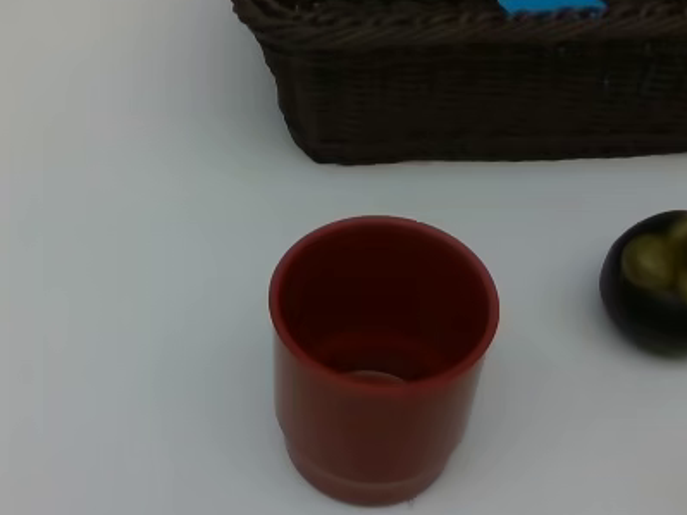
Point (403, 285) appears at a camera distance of 40.9 centimetres.
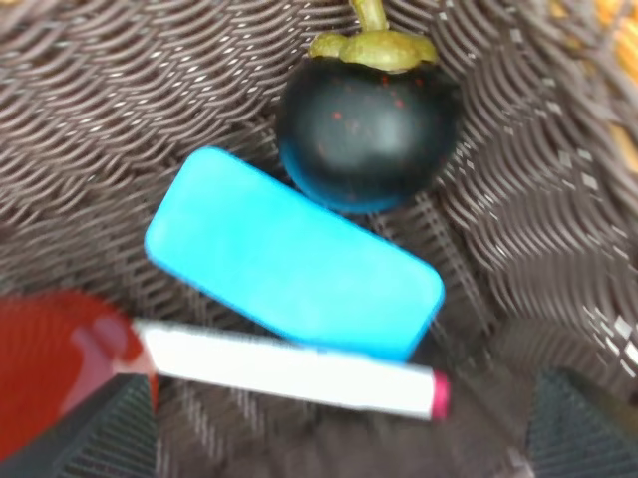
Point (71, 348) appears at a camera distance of 19.6 centimetres.
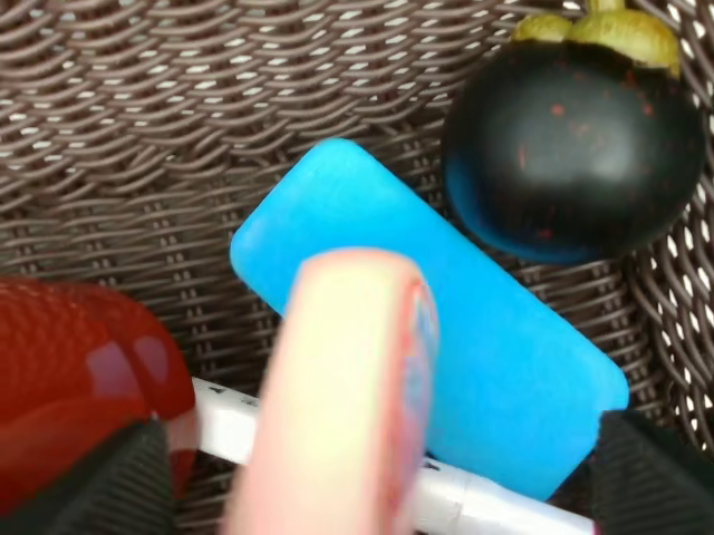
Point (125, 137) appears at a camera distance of 20.2 centimetres.
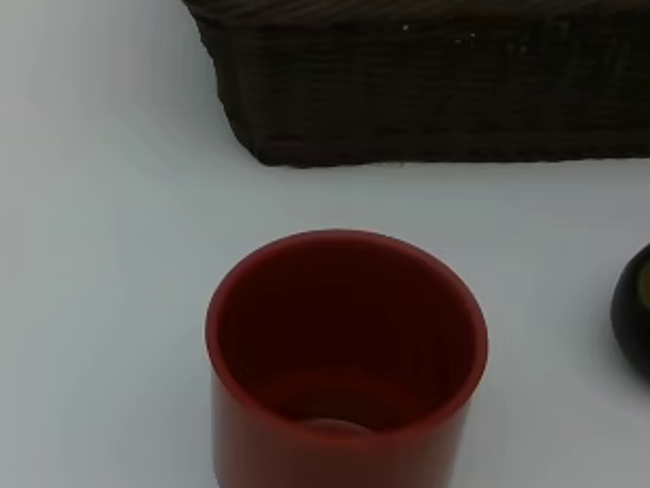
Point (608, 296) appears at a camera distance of 50.0 centimetres.
